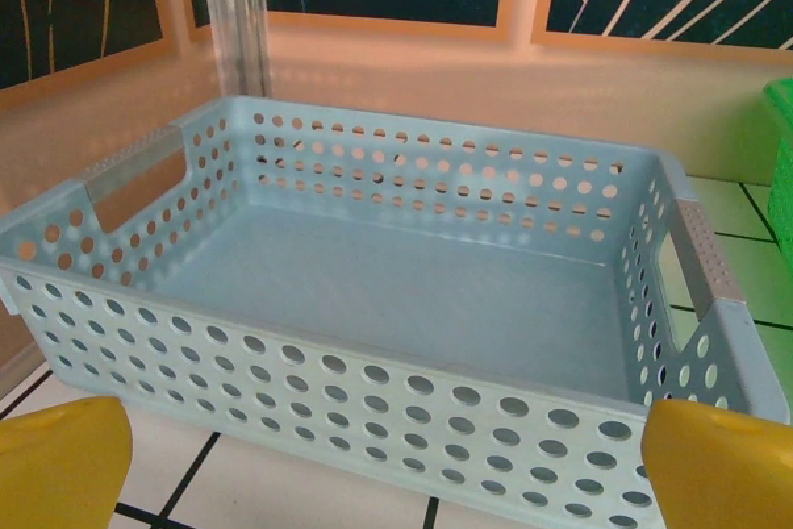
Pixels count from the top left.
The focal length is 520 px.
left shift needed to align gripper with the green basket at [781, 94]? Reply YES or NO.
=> NO
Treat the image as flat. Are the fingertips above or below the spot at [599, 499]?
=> above
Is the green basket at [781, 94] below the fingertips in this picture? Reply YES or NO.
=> NO
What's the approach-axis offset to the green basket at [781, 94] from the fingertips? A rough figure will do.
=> 30 centimetres
